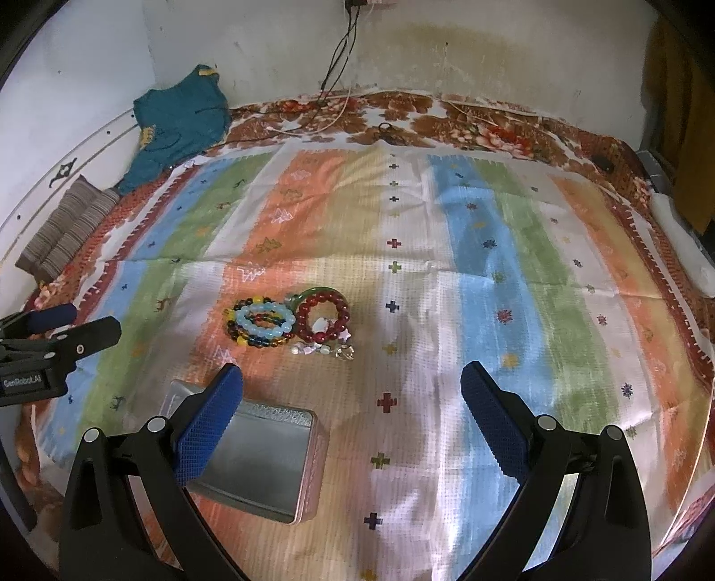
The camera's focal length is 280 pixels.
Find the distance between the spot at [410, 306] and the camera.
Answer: Around 0.317 m
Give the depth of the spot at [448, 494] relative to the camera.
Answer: Around 0.183 m
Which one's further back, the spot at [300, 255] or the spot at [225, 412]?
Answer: The spot at [300, 255]
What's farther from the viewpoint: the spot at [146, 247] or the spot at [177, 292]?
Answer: The spot at [146, 247]
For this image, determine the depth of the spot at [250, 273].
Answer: Around 0.351 m
